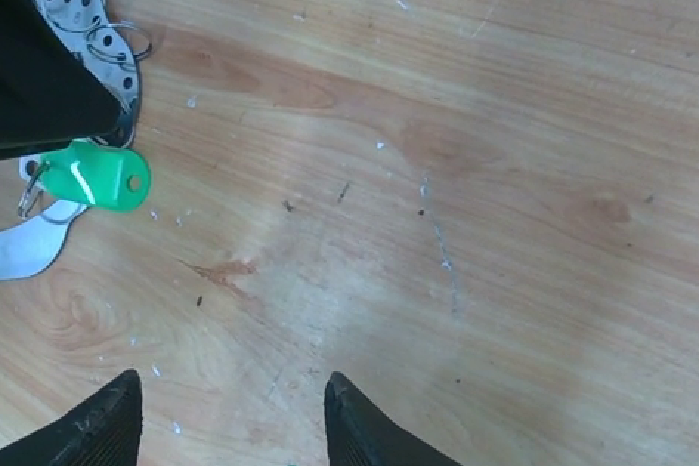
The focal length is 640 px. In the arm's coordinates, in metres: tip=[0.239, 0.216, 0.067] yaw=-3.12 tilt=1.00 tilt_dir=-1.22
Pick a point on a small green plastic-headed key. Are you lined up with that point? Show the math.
Small green plastic-headed key: at (95, 175)
Going straight down, the gripper lands at: (316, 375)
Offset right in the picture: about -0.081 m
Offset up in the picture: about 0.070 m
Picture right, in the arm's axes = (cos(yaw), sin(yaw)) = (cos(-3.12), sin(-3.12)) = (-1.000, -0.022)
Picture up, in the arm's axes = (-sin(yaw), cos(yaw)) = (0.022, -1.000)
Move = offset right * picture right + offset up * picture up = -0.081 * (-1.000, -0.022) + 0.070 * (0.022, -1.000) = (0.083, -0.068) m
New position = tip + move = (0.239, 0.216) + (0.083, -0.068) = (0.322, 0.148) m
Distance to move = sqrt(0.083^2 + (-0.068)^2) = 0.107 m
Lined up (within 0.02 m)? 0.107 >= 0.02, so no
